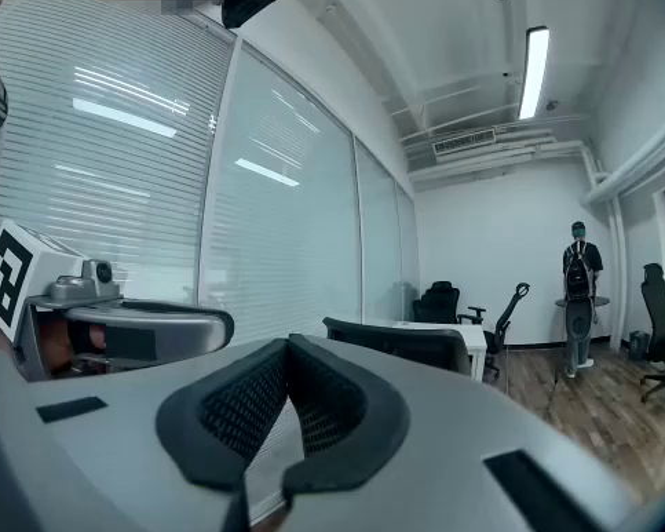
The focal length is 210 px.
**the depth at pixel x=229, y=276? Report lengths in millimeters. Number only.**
629

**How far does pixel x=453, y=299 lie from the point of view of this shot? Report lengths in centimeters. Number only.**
279.0

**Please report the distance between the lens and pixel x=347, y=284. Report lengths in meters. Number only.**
1.295

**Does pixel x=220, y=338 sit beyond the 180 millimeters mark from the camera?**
no

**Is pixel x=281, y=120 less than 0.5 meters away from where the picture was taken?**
no

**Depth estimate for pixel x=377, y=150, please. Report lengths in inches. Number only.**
77.4

